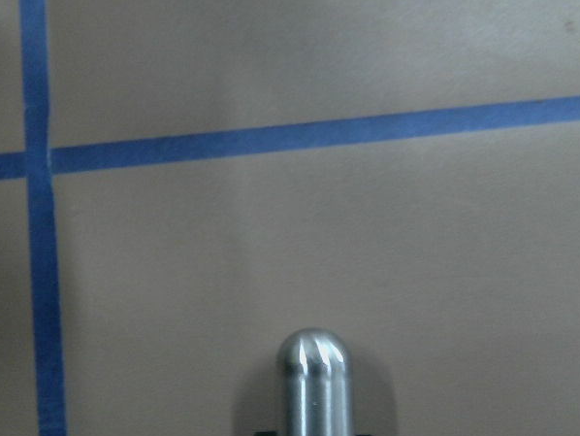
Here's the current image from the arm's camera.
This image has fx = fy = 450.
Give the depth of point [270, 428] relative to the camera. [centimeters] 15.6 cm
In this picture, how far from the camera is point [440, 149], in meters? 0.169 m
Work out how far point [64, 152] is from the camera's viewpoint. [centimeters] 16.3 cm
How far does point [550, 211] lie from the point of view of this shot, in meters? 0.168 m
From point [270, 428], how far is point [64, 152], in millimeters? 123 mm
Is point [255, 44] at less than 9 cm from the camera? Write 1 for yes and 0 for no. 0
